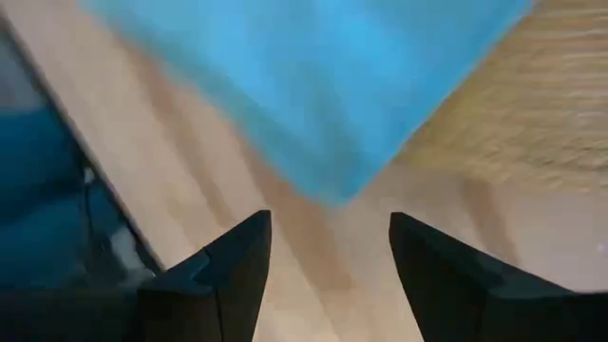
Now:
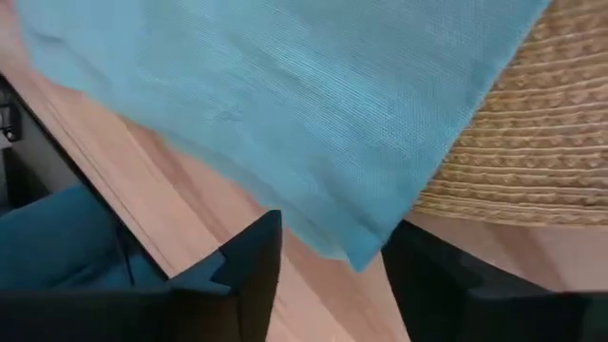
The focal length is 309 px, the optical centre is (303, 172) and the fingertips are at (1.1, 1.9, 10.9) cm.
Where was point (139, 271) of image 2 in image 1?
[97, 204]
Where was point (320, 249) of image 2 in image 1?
[307, 191]
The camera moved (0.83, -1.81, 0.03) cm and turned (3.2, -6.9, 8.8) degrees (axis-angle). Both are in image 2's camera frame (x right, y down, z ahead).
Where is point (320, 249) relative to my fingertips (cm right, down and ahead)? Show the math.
In image 1: (307, 191)
Lens distortion: small
Without the rotation = (307, 191) rotated by (-3.2, 6.9, -8.8) degrees = (349, 205)
Parallax in y = 205 - 249 = -44 px
Pixels from centre = 205 - 172 = 33 px
Depth = (focal length × move down - pixels from centre × move ahead) / parallax = (309 × (-1.81) - 33 × 0.03) / (-44) = (-559.29 - 0.99) / (-44) = -560.28 / (-44) = 12.7 cm
Right of the camera = (x - centre x) × depth / focal length = (320 - 303) × 12.7 / 309 = 0.7 cm
Down from the camera = (y - centre y) × depth / focal length = (249 - 172) × 12.7 / 309 = 3.2 cm
Offset = (right, down, depth) - fingertips = (0.7, 3.2, 12.7) - (1.1, 1.9, 10.9) = (-0.4, 1.3, 1.8) cm
Between the fingers? no
